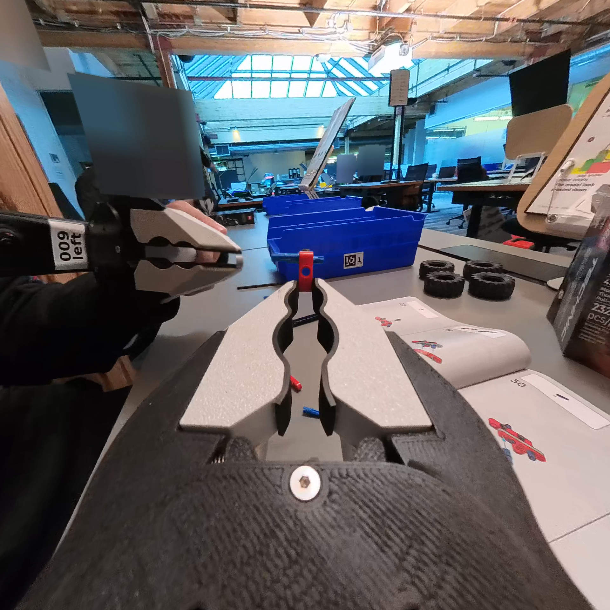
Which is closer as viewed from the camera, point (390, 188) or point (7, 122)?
point (7, 122)

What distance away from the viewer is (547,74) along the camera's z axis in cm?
131.9

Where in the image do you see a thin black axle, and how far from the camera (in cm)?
[257, 286], 48.9 cm

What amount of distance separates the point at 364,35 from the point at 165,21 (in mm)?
3122

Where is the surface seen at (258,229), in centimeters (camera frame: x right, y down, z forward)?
(-20.4, -33.5, 113.1)

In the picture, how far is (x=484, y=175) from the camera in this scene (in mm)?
3729

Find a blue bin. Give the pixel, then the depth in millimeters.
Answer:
(343, 244), 472 millimeters

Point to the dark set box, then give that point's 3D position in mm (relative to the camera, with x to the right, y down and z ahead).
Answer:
(584, 297), at (257, -7, 235)

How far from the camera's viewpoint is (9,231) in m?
0.172

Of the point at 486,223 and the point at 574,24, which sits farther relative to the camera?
the point at 574,24

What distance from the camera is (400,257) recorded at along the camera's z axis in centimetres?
51.5

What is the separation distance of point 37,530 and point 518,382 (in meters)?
0.385

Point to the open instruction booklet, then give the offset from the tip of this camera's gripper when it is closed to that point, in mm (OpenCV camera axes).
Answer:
(462,346), offset (146, 53, 85)

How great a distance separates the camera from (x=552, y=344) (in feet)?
0.889

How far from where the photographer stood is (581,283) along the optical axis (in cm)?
25.0

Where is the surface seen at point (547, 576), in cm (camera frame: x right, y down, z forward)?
(4.0, 4.4, 4.2)

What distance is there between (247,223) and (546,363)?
1.258 meters

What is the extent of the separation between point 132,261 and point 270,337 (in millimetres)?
185

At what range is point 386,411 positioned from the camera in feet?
0.220

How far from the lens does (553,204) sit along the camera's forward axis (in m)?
0.353

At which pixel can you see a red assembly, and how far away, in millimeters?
(305, 270), 146 millimeters

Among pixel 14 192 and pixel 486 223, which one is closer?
pixel 14 192
